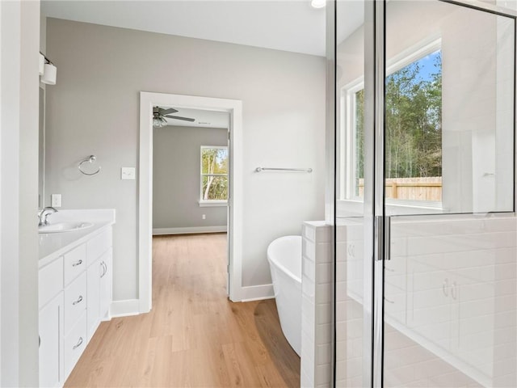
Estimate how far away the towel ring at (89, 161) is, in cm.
241.6
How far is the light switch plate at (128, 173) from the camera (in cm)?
251.2
